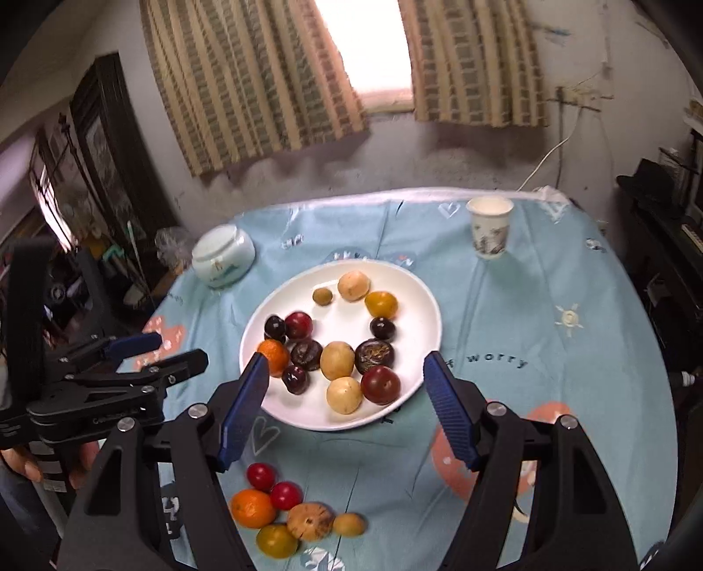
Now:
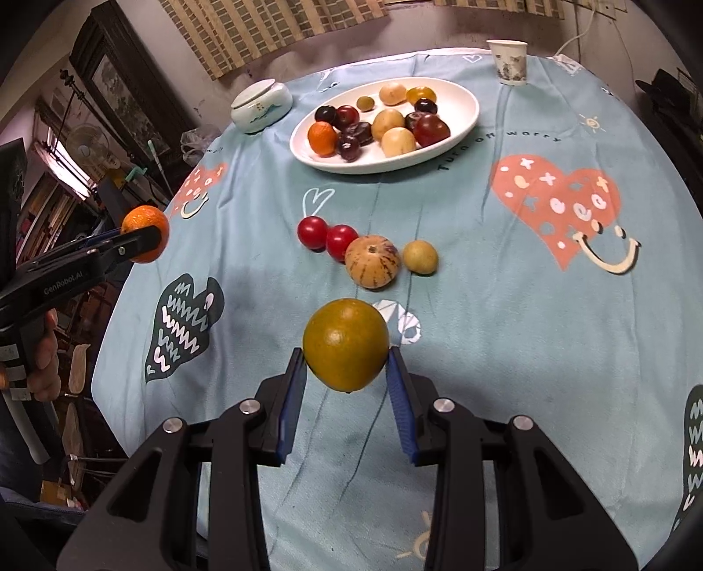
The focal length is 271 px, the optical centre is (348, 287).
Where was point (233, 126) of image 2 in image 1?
[194, 272]
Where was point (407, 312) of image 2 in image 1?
[336, 558]
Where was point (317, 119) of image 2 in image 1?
[267, 334]
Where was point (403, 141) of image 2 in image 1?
[348, 399]
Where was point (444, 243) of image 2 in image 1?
[373, 510]
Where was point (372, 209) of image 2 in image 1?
[313, 464]
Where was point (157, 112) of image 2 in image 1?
[138, 195]
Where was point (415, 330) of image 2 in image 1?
[341, 569]
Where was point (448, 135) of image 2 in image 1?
[397, 395]
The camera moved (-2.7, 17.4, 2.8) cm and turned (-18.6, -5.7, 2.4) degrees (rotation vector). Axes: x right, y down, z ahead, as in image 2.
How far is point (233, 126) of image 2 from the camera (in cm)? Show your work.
Match in image 1: (194, 272)
Lens distortion: too large to triangulate
Depth ≈ 52.5 cm
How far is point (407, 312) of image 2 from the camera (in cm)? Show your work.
Match in image 1: (336, 558)
Lens distortion: too large to triangulate
Depth ≈ 19.8 cm
